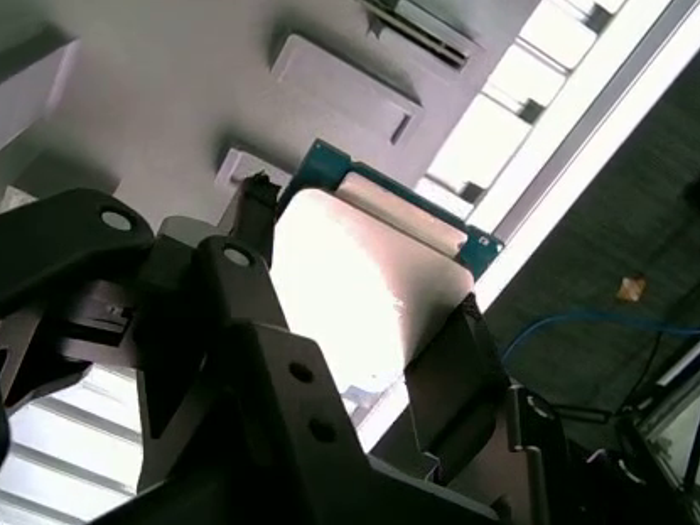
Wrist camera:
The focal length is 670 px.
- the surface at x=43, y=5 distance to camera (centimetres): 23.8
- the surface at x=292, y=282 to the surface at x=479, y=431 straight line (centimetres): 4.8
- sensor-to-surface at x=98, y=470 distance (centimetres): 34.9
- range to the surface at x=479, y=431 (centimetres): 12.6
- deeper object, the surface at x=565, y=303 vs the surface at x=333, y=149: surface at x=565, y=303
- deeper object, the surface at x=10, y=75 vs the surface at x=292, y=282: surface at x=10, y=75
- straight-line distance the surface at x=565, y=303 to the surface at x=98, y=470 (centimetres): 101.2
